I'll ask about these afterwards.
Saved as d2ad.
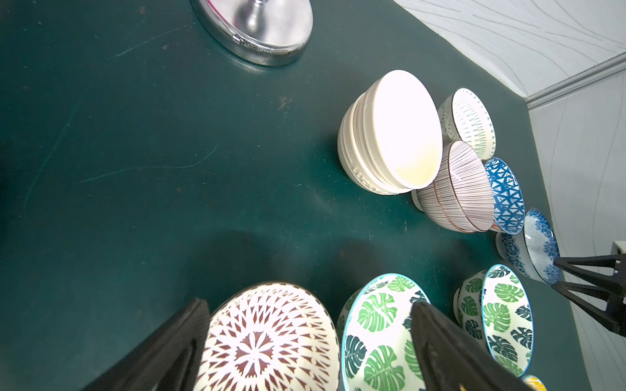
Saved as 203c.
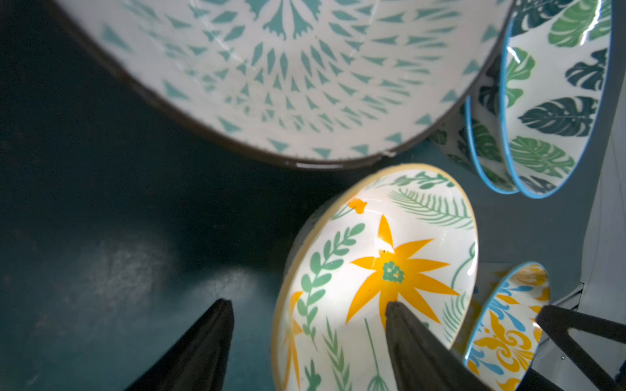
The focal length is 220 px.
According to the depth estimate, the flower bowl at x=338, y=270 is 13.8 centimetres from the camera.
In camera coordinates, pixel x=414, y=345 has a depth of 7.5 centimetres.
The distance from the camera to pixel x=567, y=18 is 12.7 centimetres.
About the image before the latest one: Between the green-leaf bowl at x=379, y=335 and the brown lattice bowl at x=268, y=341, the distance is 12.8 centimetres.
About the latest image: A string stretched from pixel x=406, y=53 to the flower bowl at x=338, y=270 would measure 11.2 centimetres.
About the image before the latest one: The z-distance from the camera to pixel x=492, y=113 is 50.2 centimetres.
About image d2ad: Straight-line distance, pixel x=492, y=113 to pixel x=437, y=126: 39.2 centimetres.
